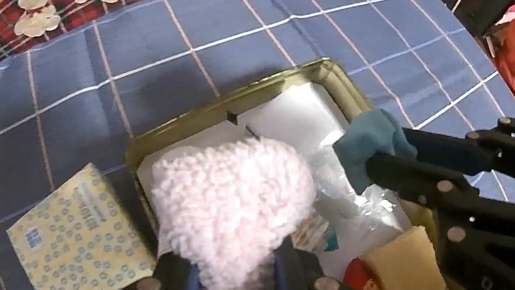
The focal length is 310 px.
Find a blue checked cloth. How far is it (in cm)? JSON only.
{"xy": [10, 160], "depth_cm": 24.7}
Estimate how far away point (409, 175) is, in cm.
12.3
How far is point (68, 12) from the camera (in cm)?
29.7
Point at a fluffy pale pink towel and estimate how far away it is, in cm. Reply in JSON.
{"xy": [228, 204], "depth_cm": 9.3}
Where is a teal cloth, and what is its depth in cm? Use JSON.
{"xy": [374, 131], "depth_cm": 14.2}
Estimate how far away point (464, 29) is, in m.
0.381
